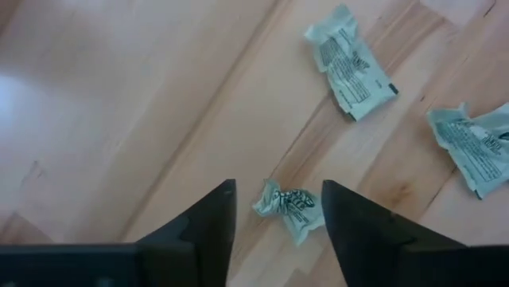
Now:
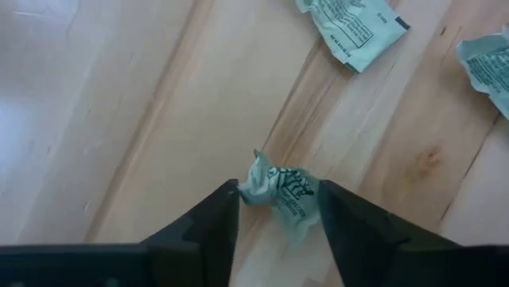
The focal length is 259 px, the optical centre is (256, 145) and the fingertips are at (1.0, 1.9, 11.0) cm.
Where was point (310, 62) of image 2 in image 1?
[320, 108]
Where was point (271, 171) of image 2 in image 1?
[275, 194]
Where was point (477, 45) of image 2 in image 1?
[442, 114]
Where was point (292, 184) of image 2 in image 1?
[296, 200]
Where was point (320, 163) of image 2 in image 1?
[317, 185]
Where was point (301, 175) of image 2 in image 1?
[301, 194]
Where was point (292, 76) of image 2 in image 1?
[305, 117]
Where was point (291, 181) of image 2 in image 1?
[294, 198]
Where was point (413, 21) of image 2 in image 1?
[403, 88]
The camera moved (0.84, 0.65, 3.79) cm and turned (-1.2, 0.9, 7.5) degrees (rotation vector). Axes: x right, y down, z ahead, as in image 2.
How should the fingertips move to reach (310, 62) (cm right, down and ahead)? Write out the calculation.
In image 1: (320, 108)
Lens distortion: small
Without the rotation = (320, 108) rotated by (1.2, -0.9, -7.5) degrees = (310, 95)
Parallax in y = 95 - 62 = 33 px
Pixels from centre = 95 - 145 = -50 px
Depth = (focal length · move down - pixels from centre · move ahead) / parallax = (259 · 0.65 - (-50) · 3.79) / 33 = (168.35 - (-189.5)) / 33 = 357.85 / 33 = 10.8 cm
Right of the camera = (x - centre x) · depth / focal length = (310 - 256) · 10.8 / 259 = 2.3 cm
Down from the camera = (y - centre y) · depth / focal length = (62 - 145) · 10.8 / 259 = -3.5 cm
Offset = (right, down, depth) - fingertips = (2.3, -3.5, 10.8) - (1.0, 1.9, 11.0) = (1.3, -5.4, -0.2) cm
Between the fingers? no
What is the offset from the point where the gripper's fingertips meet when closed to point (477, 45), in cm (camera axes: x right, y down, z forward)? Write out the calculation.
In image 1: (442, 114)
Lens distortion: small
Without the rotation = (442, 114) rotated by (1.2, -0.9, -7.5) degrees = (431, 85)
Parallax in x = 431 - 477 = -46 px
Pixels from centre = 431 - 256 = 175 px
Depth = (focal length · move right - pixels from centre · move ahead) / parallax = (259 · 0.84 - 175 · 3.79) / (-46) = (217.56 - 663.25) / (-46) = -445.69 / (-46) = 9.7 cm
Right of the camera ≈ 8.4 cm
Down from the camera ≈ -3.8 cm
Offset = (right, down, depth) - fingertips = (8.4, -3.8, 9.7) - (1.0, 1.9, 11.0) = (7.4, -5.7, -1.3) cm
Between the fingers? no
